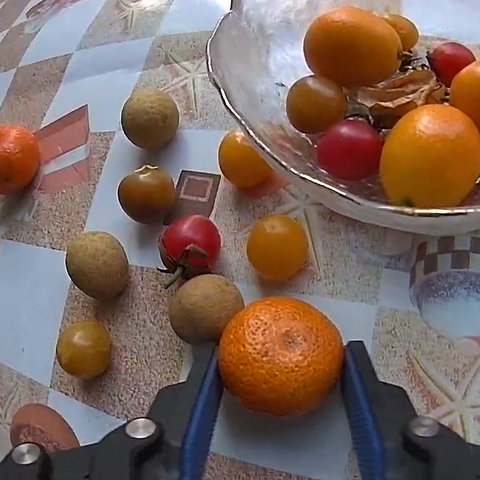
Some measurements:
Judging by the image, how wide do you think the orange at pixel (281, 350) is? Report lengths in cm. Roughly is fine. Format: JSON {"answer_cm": 4}
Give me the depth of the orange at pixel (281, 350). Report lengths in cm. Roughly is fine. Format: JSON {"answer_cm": 11}
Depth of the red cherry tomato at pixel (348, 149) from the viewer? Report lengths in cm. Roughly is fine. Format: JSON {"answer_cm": 12}
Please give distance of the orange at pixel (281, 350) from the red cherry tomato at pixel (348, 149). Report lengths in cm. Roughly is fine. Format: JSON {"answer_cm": 7}
